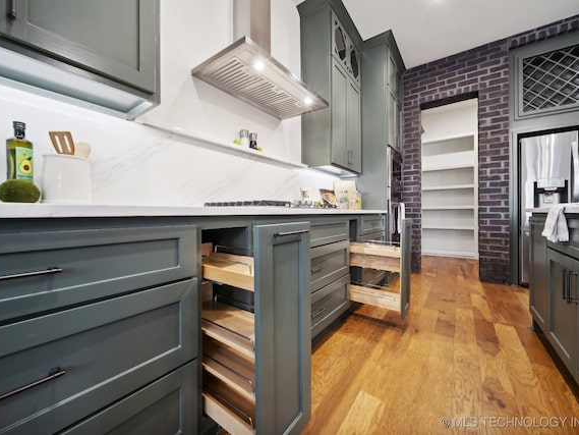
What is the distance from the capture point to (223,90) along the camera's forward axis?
171 centimetres

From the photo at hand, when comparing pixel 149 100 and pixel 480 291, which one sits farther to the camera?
pixel 480 291

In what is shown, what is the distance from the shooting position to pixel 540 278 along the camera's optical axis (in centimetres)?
152

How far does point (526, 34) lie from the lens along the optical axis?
280 cm

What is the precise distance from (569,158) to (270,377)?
3.64m

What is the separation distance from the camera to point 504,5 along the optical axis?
8.16 feet

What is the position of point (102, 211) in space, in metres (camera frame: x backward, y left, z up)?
(-0.64, 0.48, 0.02)

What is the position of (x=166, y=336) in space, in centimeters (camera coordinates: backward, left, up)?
(-78, 38, -37)

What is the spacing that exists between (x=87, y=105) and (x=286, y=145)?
1495 millimetres

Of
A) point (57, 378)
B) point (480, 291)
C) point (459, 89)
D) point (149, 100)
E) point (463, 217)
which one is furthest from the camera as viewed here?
point (463, 217)

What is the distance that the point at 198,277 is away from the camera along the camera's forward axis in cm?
88

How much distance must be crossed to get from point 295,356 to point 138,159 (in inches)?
46.3

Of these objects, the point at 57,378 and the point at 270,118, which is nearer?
the point at 57,378

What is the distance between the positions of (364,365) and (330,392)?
315 mm

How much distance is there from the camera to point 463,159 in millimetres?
4686

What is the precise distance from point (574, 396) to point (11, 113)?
263 cm

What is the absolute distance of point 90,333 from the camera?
2.10 feet

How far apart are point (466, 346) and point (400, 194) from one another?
2.45 metres

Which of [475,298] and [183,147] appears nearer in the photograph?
[183,147]

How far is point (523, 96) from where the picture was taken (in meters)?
2.86

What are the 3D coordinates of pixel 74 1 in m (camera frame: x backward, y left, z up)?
(-0.83, 0.70, 0.71)

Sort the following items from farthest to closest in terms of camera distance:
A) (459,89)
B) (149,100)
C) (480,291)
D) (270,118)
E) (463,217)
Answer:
(463,217)
(459,89)
(480,291)
(270,118)
(149,100)

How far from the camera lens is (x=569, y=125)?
259cm
